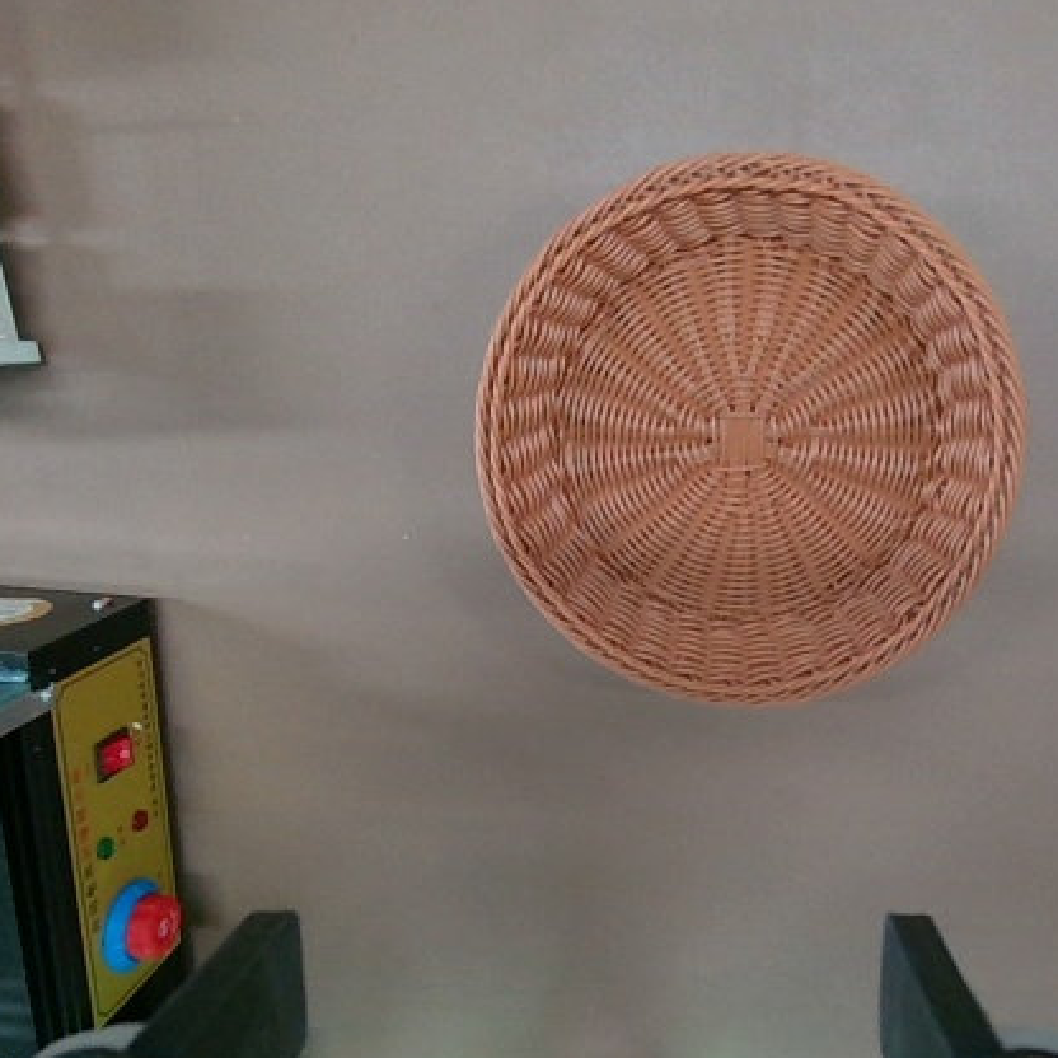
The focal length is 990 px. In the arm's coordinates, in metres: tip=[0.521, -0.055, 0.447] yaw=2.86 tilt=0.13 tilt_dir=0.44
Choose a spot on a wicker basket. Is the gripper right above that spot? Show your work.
Wicker basket: pixel (748, 446)
Going straight down, the gripper lands at: (721, 517)
Gap right in the image ~ 0.016 m
Gap up in the image ~ 0.041 m
Image right, in the arm's axes = (cos(yaw), sin(yaw)) = (cos(2.86), sin(2.86)) = (-0.961, 0.278)
Image up, in the arm's axes = (-sin(yaw), cos(yaw)) = (-0.278, -0.961)
Move = gap right * image right + gap up * image up = 0.016 * (-0.961, 0.278) + 0.041 * (-0.278, -0.961) = (-0.027, -0.035) m
Target = tip + move = (0.521, -0.055) + (-0.027, -0.035) = (0.494, -0.090) m
Length of the move = sqrt((-0.027)**2 + (-0.035)**2) = 0.044 m
Lined up (within 0.02 m)? 0.044 >= 0.02, so no
